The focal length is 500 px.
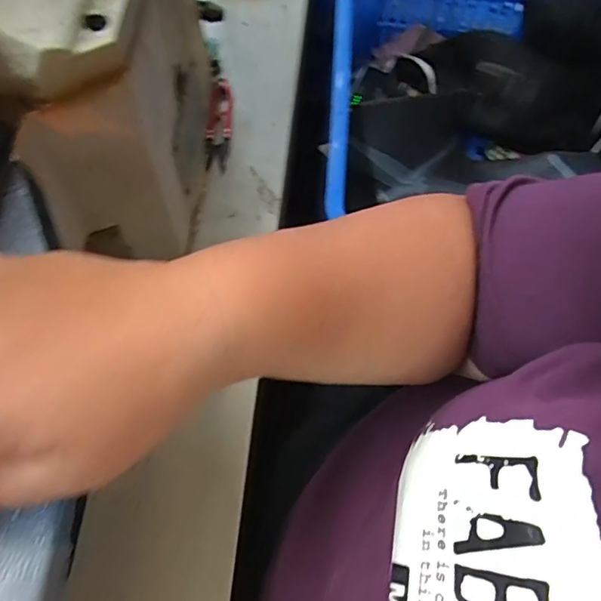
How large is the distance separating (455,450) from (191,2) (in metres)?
0.368

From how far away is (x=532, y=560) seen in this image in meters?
0.188

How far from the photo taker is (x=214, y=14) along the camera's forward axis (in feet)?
1.374

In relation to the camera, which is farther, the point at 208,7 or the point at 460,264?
the point at 208,7

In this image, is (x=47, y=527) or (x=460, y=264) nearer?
(x=47, y=527)

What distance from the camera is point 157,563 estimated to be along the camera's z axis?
341 millimetres

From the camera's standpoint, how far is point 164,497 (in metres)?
0.347

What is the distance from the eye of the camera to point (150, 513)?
34.4cm

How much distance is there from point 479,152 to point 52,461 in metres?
0.658

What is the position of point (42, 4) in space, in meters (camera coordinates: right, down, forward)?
(-0.117, -0.134, 0.226)

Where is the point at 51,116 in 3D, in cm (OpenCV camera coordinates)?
(-12.4, -9.2, 24.8)

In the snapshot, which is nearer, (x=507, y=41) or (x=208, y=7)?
(x=208, y=7)

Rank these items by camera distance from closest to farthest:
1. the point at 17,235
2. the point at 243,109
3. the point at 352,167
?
the point at 17,235 → the point at 243,109 → the point at 352,167

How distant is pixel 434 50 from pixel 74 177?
1.748ft

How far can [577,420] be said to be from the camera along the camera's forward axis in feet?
0.636

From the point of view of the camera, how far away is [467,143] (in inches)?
26.19

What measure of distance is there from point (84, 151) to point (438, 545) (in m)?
0.266

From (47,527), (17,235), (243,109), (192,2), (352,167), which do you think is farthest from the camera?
(352,167)

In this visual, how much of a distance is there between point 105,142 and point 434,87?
509mm

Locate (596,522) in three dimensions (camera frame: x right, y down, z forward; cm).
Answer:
(10.6, 7.9, 17.8)

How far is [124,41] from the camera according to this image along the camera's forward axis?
0.245m

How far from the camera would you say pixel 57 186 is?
277 millimetres

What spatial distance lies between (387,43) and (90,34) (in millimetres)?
537
